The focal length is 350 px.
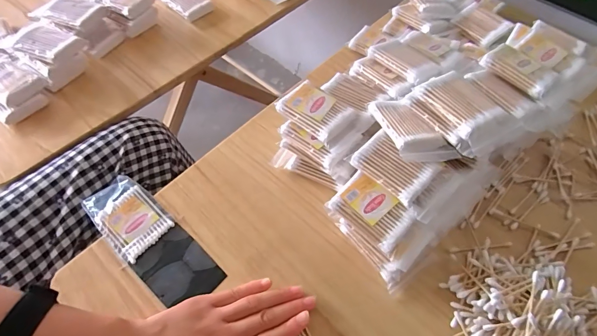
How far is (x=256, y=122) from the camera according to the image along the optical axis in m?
0.466

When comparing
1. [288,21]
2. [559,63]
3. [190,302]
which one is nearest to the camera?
[190,302]

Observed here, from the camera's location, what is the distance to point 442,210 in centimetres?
33.6

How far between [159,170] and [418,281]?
34.8 cm

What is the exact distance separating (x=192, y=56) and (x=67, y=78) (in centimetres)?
17.1

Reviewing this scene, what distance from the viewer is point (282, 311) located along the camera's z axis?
1.076 ft

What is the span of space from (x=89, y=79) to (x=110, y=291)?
320 millimetres

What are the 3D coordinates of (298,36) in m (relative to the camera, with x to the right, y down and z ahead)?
(0.001, -0.462, 1.246)

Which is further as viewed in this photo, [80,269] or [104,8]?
[104,8]

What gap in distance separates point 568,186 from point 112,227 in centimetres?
52.4

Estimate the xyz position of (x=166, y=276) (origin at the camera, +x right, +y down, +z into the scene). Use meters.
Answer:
(-0.134, 0.110, 0.358)

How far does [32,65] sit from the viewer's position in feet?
1.633

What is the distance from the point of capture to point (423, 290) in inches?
14.03

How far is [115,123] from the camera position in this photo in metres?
0.472

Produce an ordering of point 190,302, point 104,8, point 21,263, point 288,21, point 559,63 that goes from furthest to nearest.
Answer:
1. point 288,21
2. point 104,8
3. point 559,63
4. point 21,263
5. point 190,302

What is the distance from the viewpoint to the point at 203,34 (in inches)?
22.51

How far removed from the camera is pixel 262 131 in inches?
18.14

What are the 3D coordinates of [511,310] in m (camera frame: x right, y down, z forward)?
(0.189, 0.127, 0.315)

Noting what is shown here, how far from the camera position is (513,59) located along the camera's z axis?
1.267 feet

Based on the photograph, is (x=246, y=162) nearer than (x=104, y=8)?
Yes

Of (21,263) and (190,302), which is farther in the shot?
(21,263)

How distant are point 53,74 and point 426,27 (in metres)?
0.522

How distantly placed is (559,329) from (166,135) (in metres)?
0.484
